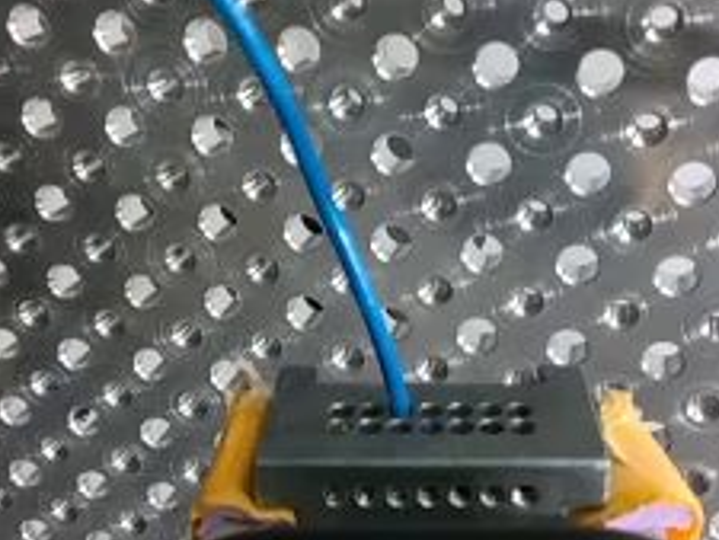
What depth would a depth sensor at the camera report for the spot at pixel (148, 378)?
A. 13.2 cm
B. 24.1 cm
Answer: B
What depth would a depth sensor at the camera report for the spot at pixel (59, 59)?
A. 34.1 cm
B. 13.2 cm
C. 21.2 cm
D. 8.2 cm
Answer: C
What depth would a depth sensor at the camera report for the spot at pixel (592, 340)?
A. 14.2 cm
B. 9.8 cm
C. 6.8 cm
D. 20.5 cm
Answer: D
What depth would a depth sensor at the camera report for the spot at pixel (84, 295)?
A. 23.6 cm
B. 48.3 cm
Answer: A
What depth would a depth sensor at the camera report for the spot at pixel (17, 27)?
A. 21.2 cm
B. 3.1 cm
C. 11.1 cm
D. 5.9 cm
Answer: A
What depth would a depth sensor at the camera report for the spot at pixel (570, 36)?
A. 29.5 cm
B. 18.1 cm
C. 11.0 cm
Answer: B
